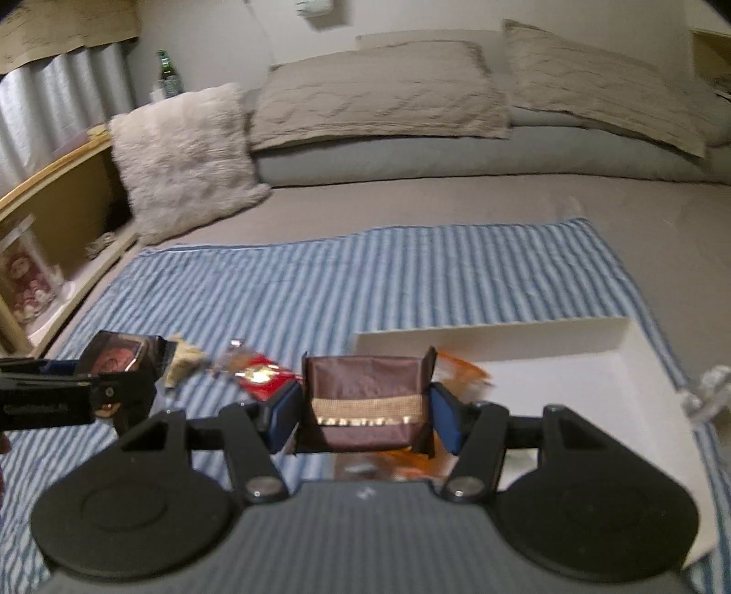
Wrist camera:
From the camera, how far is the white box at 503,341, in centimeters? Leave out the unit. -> 34.1
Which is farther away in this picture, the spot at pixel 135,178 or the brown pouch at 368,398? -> spot at pixel 135,178
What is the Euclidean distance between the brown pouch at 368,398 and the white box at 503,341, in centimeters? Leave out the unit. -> 25.7
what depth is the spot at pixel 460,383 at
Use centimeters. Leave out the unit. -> 31.0
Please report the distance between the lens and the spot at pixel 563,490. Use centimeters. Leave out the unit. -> 4.9
